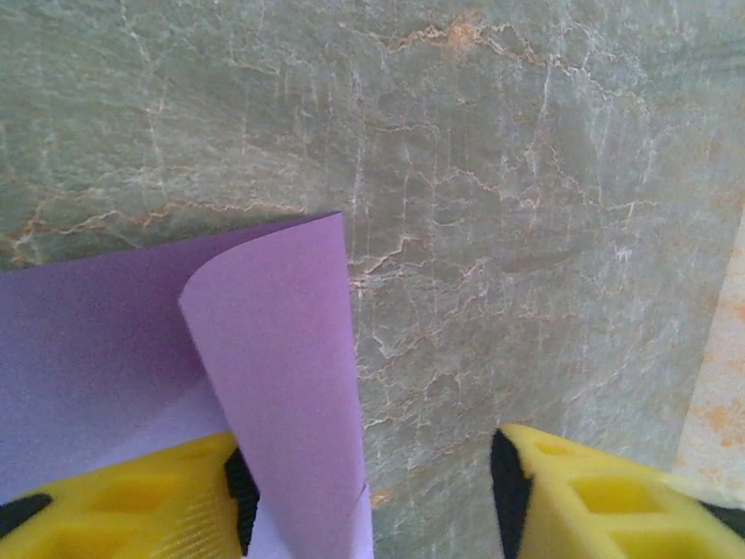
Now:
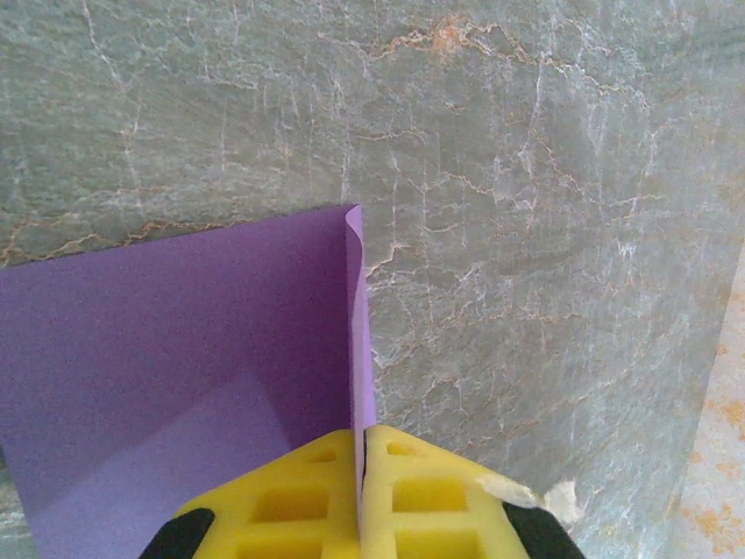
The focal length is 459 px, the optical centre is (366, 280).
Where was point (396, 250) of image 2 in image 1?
[405, 242]
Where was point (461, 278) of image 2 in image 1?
[465, 273]
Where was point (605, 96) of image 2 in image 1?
[609, 100]
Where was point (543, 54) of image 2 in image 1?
[551, 56]
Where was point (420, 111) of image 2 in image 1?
[433, 105]
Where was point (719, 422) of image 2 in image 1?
[703, 427]
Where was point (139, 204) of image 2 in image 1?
[160, 183]
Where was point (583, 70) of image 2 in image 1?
[589, 74]
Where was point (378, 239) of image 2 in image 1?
[389, 230]
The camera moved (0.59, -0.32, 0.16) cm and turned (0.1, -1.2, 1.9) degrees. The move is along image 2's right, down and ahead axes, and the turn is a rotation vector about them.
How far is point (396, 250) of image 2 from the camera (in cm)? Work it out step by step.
Match in image 1: (405, 242)
Lens distortion: small
With the camera's turn undone = (405, 242) rotated by (-0.1, 1.2, -1.9) degrees = (413, 241)
Parallax in x = 413 − 396 = 17 px
Pixels from centre = 413 − 366 = 47 px
Depth = (focal length × move right − pixels from centre × move ahead) ÷ parallax = (459 × 0.59 − 47 × 0.16) ÷ 17 = (270.81 − 7.52) ÷ 17 = 263.29 ÷ 17 = 15.5 cm
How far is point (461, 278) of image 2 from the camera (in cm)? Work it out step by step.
Match in image 1: (465, 273)
Lens distortion: small
With the camera's turn undone = (465, 273) rotated by (-0.1, 1.2, -1.9) degrees = (475, 270)
Parallax in x = 475 − 461 = 14 px
Pixels from centre = 475 − 366 = 109 px
Depth = (focal length × move right − pixels from centre × move ahead) ÷ parallax = (459 × 0.59 − 109 × 0.16) ÷ 14 = (270.81 − 17.44) ÷ 14 = 253.37 ÷ 14 = 18.1 cm
